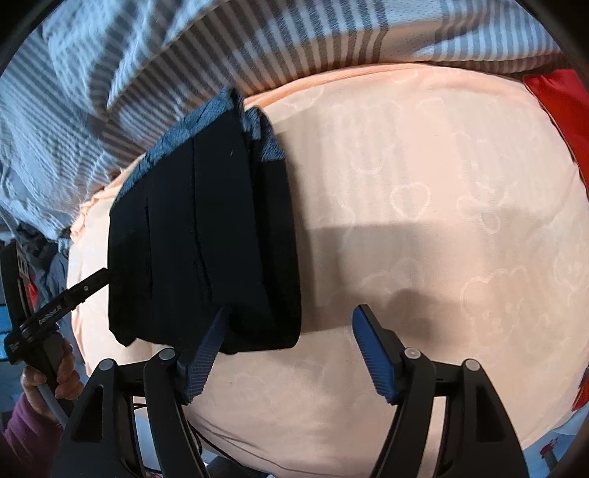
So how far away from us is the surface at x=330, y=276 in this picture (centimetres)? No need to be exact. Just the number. 16
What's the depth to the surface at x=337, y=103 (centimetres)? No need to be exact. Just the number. 17
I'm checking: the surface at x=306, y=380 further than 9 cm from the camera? yes
